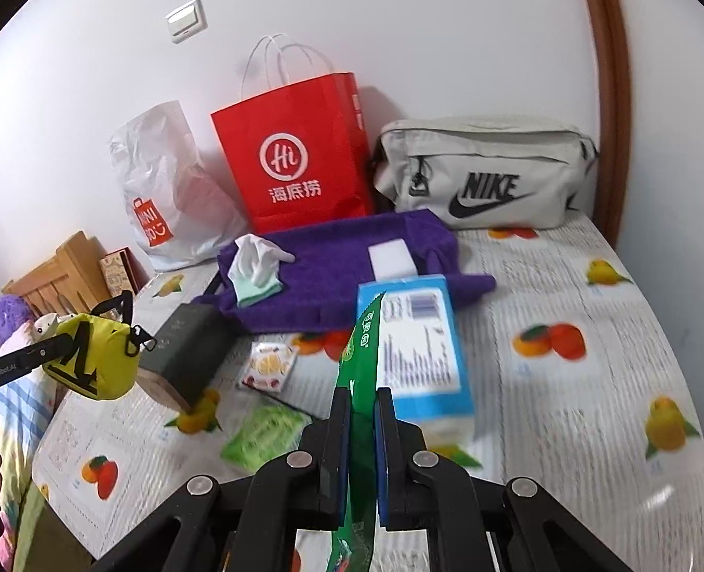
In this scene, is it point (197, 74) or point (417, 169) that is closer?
point (417, 169)

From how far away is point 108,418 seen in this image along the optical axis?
0.320 m

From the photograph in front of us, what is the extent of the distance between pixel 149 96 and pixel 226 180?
12.24 inches

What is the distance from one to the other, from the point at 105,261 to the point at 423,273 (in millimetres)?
1021

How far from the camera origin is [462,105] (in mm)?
504

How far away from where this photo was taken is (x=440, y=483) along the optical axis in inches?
2.43

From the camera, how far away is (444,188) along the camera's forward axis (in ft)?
1.517

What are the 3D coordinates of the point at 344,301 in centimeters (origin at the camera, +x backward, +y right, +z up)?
(-35.2, -0.9, -1.7)

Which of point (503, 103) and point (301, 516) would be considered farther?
point (503, 103)

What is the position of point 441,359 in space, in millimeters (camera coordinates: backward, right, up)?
(-235, 69, -56)

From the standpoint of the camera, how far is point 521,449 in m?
0.209

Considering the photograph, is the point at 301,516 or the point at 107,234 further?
the point at 107,234

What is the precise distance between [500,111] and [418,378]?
0.532 metres

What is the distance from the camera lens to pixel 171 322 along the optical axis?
35.4cm

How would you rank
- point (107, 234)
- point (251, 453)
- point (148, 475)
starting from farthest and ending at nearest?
point (107, 234)
point (148, 475)
point (251, 453)

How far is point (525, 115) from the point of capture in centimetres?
43.6

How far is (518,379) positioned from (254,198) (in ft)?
1.693

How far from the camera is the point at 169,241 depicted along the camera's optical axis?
1.776 feet

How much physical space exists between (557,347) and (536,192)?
0.876 ft

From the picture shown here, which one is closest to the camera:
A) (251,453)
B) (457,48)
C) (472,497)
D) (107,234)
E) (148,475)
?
(472,497)

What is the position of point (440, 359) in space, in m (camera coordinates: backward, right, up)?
(-0.236, 0.068, -0.056)

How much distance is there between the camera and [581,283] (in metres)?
0.343

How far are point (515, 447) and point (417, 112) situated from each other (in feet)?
1.825
